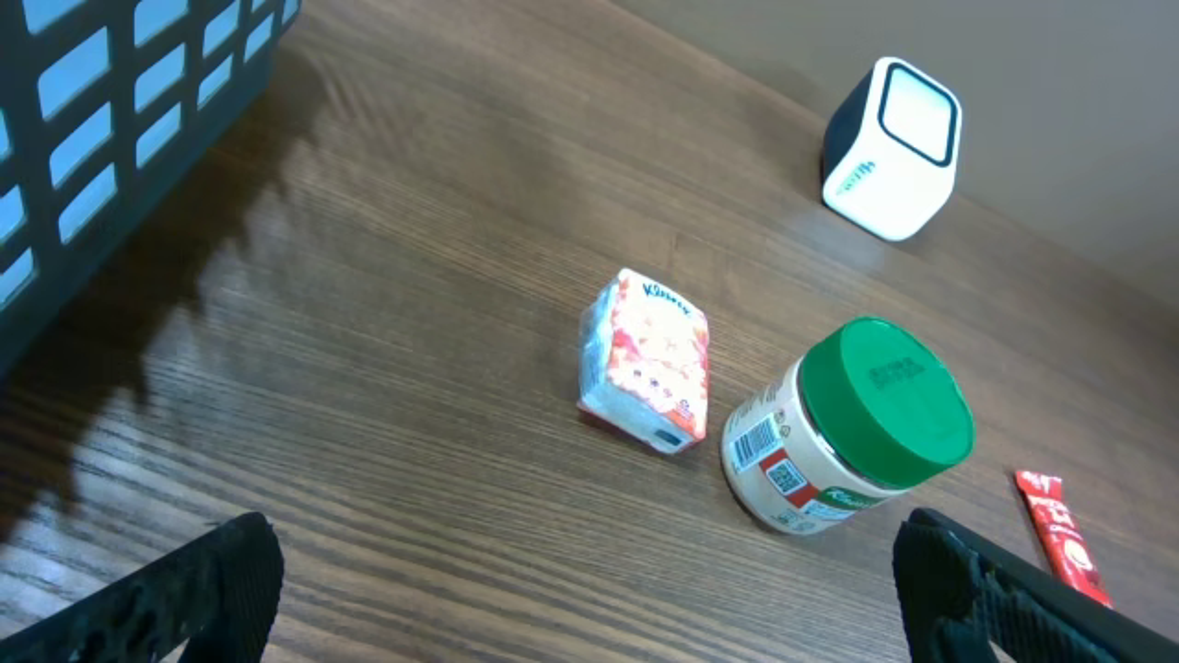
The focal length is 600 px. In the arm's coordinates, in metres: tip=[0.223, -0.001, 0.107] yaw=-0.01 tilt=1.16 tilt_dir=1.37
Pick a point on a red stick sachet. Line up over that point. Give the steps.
Red stick sachet: pixel (1041, 487)
Where the gripper would land: below the picture
Gap right in the picture ~ 0.358 m
Gap up in the picture ~ 0.122 m
Picture right, in the arm's axes = (cos(yaw), sin(yaw)) = (cos(-0.01), sin(-0.01)) = (1.000, -0.010)
Picture up, in the arm's axes = (-sin(yaw), cos(yaw)) = (0.010, 1.000)
Move = gap right * picture right + gap up * picture up = 0.358 * (1.000, -0.010) + 0.122 * (0.010, 1.000) = (0.359, 0.118) m
Target = tip + move = (0.223, -0.001) + (0.359, 0.118) = (0.582, 0.117) m
Distance to move = sqrt(0.359**2 + 0.118**2) = 0.378 m
Lined up before moving (within 0.02 m)? 0.378 >= 0.02, so no
